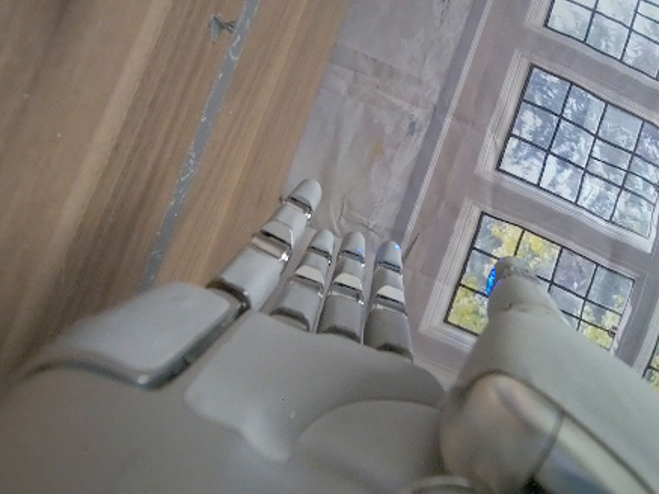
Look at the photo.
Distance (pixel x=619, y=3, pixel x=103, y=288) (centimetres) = 74.9
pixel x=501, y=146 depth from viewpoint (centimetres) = 48.2
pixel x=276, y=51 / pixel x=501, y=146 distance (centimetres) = 34.6
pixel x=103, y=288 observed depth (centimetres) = 20.2
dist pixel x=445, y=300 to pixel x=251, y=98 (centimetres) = 34.7
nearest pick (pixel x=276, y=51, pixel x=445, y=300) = pixel x=276, y=51
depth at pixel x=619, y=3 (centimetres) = 49.0
